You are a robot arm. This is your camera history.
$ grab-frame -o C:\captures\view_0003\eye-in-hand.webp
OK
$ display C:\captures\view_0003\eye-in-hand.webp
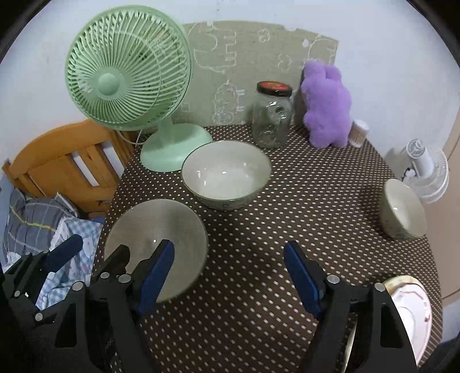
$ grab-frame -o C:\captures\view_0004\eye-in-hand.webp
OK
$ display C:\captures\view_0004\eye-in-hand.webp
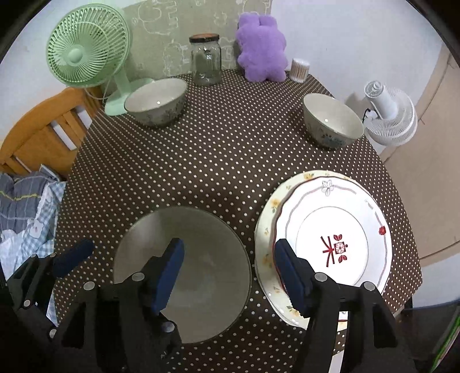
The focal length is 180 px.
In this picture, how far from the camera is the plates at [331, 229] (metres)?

0.194

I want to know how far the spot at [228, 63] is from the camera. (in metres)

0.441

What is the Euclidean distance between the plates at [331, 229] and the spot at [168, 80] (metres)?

0.393

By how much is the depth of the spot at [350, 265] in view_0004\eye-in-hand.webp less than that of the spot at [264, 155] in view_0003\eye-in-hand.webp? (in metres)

0.083

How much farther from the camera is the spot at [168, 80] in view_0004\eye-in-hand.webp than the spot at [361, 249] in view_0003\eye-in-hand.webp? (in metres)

0.071

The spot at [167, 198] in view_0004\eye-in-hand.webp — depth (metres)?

0.243

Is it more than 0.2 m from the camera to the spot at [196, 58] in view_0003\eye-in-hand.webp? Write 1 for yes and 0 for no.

1

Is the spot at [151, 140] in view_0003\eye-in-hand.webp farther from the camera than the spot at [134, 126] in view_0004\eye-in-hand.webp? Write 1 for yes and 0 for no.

1

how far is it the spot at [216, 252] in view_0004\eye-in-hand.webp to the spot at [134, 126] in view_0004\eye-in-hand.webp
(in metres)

0.323

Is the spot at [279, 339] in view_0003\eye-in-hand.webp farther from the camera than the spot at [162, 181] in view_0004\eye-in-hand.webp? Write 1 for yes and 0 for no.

0

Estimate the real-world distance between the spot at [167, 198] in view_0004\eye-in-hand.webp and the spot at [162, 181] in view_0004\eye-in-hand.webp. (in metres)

0.033

